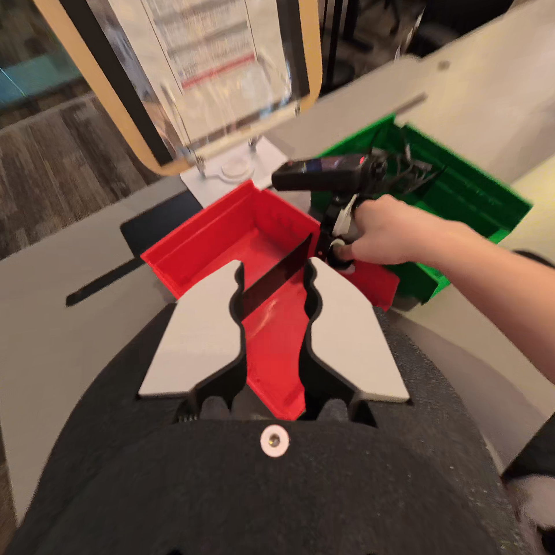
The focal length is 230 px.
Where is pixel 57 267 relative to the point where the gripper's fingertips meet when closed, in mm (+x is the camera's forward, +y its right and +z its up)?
(309, -426, 11)

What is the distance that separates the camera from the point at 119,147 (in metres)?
1.688

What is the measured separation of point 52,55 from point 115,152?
162.8 centimetres

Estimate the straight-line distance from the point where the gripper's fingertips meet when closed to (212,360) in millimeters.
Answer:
83

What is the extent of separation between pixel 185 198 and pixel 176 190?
0.102ft

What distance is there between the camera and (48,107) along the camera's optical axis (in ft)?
6.351

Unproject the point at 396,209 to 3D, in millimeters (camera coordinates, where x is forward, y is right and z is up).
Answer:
(242, 123, 71)

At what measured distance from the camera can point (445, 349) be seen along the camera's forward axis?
14.37 inches

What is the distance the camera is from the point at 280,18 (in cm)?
33.1

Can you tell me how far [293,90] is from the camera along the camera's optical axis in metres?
0.392

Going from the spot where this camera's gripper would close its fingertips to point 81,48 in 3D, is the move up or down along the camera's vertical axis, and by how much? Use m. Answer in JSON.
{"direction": "up", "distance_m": 0.242}

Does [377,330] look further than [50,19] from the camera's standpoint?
No

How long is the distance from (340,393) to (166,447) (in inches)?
1.76

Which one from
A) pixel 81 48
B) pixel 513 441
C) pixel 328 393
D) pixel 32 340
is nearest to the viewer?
pixel 328 393

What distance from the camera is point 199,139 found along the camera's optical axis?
0.356 meters

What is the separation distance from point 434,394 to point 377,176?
0.230 metres

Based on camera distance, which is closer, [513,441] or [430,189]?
[513,441]

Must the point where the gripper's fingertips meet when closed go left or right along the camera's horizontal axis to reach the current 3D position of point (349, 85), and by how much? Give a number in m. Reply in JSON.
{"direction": "right", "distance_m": 0.205}

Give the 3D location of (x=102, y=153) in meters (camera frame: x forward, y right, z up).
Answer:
(1.671, -1.254, 0.893)

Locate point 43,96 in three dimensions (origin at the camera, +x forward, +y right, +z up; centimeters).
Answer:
(200.9, -201.7, 156.0)

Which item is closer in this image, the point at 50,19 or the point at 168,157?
the point at 50,19

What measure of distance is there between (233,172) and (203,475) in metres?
0.557

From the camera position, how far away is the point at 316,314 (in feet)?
0.301

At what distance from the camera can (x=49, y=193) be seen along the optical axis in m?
1.539

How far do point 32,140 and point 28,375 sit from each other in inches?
92.61

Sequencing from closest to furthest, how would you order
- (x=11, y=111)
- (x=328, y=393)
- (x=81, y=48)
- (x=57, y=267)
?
(x=328, y=393) < (x=81, y=48) < (x=57, y=267) < (x=11, y=111)

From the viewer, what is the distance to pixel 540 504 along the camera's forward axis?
32.0 centimetres
